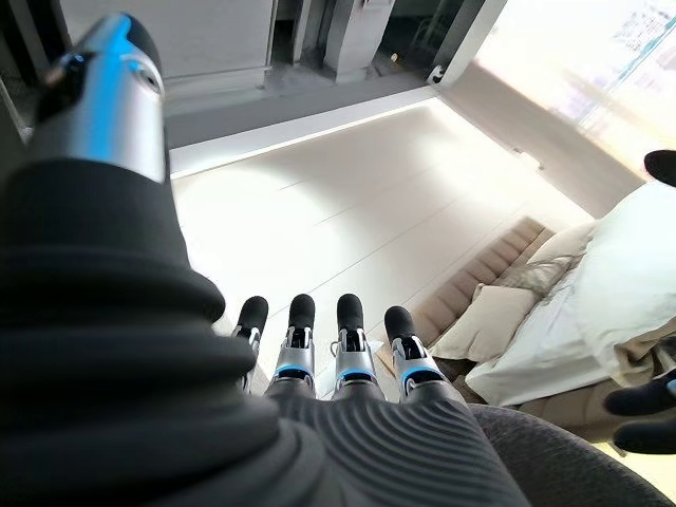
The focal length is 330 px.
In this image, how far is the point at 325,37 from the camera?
3.022m

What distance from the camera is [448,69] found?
3.434 meters

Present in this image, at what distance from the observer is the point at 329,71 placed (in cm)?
306.1

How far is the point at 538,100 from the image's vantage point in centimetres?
304.1

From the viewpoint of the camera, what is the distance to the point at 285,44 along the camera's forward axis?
9.928ft

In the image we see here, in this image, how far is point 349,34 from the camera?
9.299 feet

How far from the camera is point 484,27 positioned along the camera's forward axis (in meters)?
3.094

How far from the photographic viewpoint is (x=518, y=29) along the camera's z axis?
294.6 centimetres
